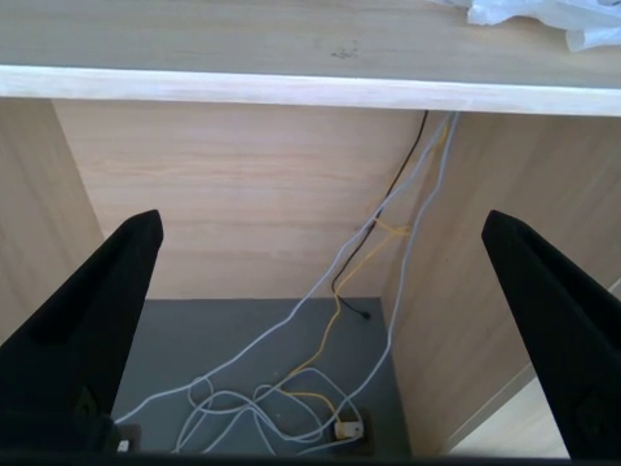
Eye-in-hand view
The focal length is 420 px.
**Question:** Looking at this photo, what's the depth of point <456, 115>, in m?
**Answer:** Point <456, 115> sits about 0.834 m away.

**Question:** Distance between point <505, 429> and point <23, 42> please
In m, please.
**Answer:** 0.874 m or so.

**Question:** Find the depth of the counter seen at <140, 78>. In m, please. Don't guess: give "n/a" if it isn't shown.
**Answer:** Its depth is about 0.225 m.

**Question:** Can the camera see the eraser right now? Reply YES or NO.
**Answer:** NO

